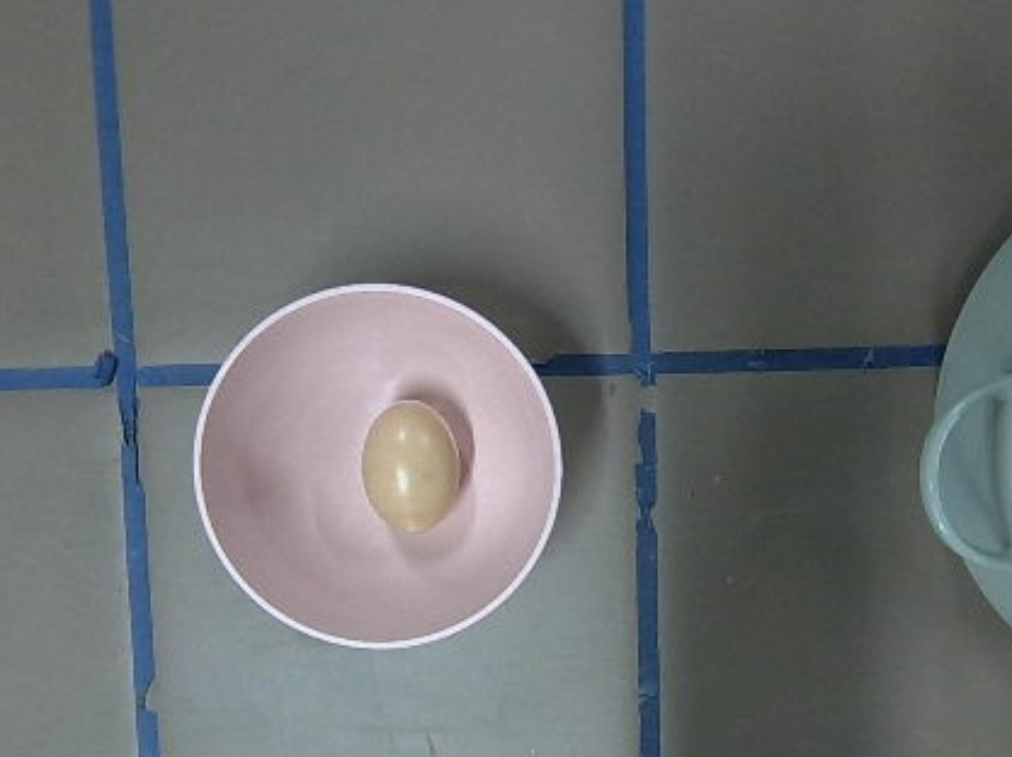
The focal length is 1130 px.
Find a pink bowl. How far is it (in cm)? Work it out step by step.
Position in the image: (314, 374)
Edges: (195, 465), (559, 465)
Span in pixels = 559 - 195 = 364 px
Actual span ≈ 14.8 cm
Distance from the camera = focal length × actual span / span in pixels = 1130 × 14.8 / 364 = 45.9 cm
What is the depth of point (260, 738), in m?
0.54
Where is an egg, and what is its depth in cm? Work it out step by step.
Position in the image: (411, 464)
Edges: (411, 401), (411, 532)
Span in pixels = 532 - 401 = 131 px
Actual span ≈ 5.7 cm
Distance from the camera = focal length × actual span / span in pixels = 1130 × 5.7 / 131 = 49.2 cm
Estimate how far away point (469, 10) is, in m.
0.51
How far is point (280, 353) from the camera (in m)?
0.47
